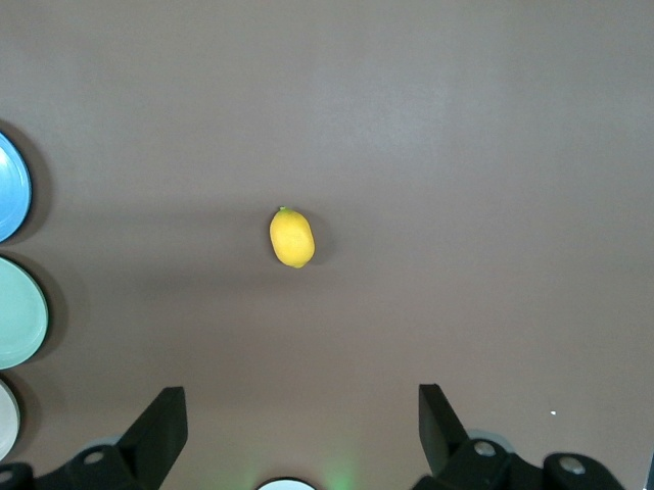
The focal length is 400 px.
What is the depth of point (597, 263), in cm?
63.0
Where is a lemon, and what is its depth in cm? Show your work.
Pixel: (291, 237)
Edge pixels: (284, 207), (299, 268)
Size in pixels = sqrt((299 - 284)^2 + (268 - 207)^2) = 63 px
Physical size ≈ 9.2 cm
Distance = focal length * physical size / size in pixels = 400 * 9.2 / 63 = 58.4 cm
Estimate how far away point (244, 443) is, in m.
0.70
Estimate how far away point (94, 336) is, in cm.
65.4
